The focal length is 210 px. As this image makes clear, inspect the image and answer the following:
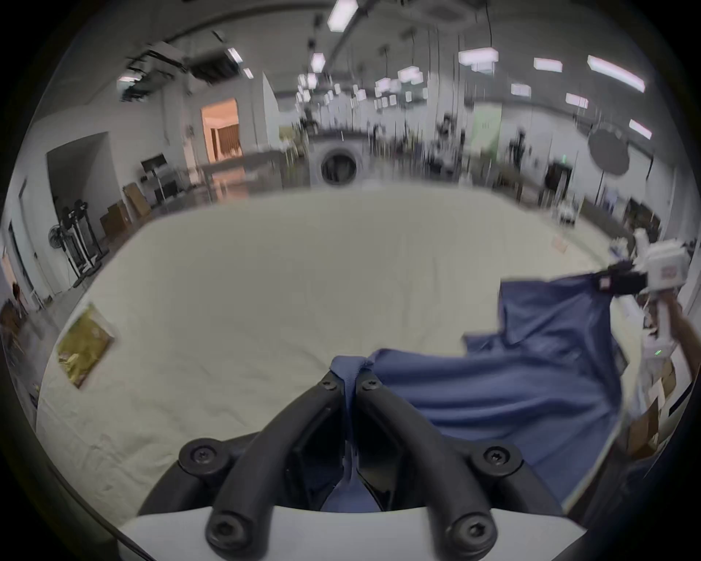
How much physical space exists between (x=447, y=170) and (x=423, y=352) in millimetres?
5184

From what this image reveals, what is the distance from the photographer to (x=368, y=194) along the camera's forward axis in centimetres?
79.8

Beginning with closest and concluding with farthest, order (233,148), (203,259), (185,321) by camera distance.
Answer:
(185,321), (203,259), (233,148)

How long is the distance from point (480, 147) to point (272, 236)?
5.91 meters

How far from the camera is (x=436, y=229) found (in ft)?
1.81

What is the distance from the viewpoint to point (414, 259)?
1.391 feet

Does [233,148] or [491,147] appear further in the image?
[233,148]

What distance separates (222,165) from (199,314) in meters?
1.72

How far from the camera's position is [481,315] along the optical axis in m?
0.30

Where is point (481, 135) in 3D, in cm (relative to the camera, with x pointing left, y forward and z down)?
(-334.9, 376.7, -374.7)

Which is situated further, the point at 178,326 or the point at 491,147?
the point at 491,147

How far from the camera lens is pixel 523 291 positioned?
337mm

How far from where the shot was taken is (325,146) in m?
1.61

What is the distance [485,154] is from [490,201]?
4.71 m

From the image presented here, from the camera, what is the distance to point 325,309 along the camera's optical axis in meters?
0.31

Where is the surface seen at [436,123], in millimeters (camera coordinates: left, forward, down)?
(-2794, 5118, -5152)

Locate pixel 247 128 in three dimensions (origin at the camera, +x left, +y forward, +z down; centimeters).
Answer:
(304.7, 449.3, -448.4)

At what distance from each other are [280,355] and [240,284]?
0.582 feet

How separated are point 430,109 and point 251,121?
566.5 centimetres

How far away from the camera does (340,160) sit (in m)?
1.78

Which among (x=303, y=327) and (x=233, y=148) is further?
(x=233, y=148)

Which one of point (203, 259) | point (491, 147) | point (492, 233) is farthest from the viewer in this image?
point (491, 147)

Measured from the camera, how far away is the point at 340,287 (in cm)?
35.3
